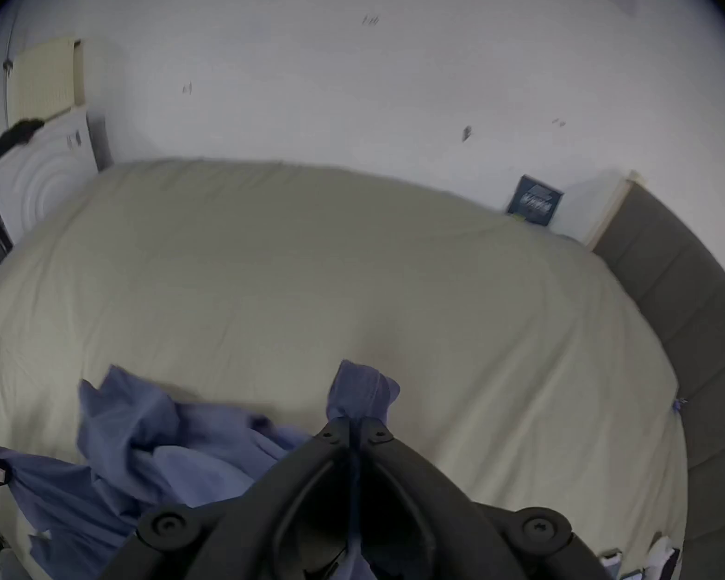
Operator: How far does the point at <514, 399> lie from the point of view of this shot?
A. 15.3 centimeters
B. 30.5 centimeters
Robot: B
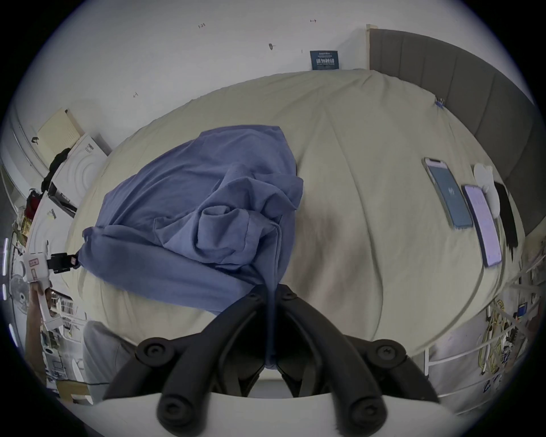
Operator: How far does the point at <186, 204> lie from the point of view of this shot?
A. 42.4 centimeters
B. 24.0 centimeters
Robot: B
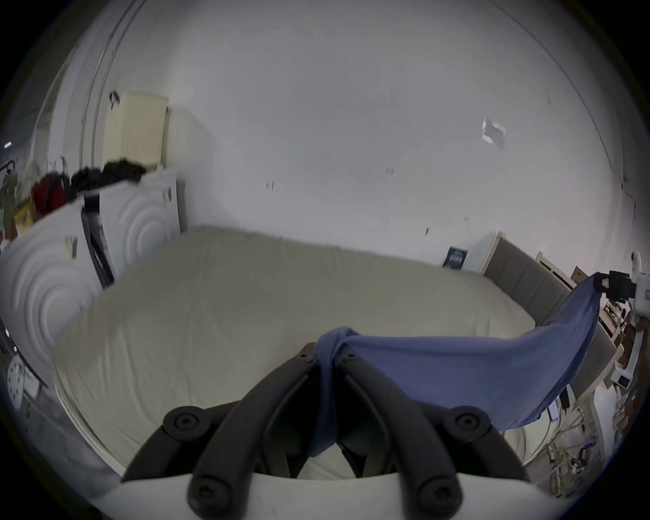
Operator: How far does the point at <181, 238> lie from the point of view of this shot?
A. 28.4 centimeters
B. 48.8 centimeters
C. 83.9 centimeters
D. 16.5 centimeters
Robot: C
